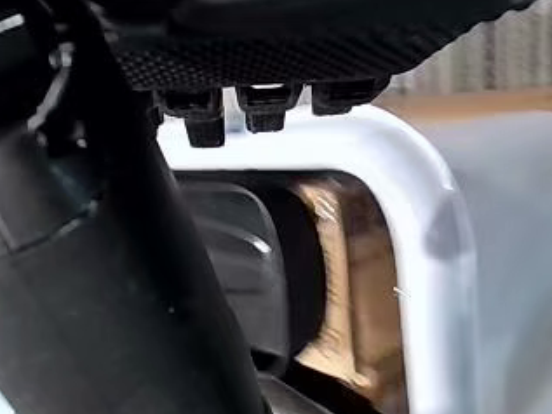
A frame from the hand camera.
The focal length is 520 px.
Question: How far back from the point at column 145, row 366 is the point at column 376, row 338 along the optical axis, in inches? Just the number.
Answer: 13.2

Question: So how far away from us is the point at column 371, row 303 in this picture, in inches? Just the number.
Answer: 15.5

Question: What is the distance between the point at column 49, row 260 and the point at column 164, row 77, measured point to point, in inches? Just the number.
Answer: 1.3

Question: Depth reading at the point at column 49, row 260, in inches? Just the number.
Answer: 2.3

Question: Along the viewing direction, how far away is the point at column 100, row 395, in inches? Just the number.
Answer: 2.5

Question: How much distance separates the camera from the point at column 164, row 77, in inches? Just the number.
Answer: 3.1

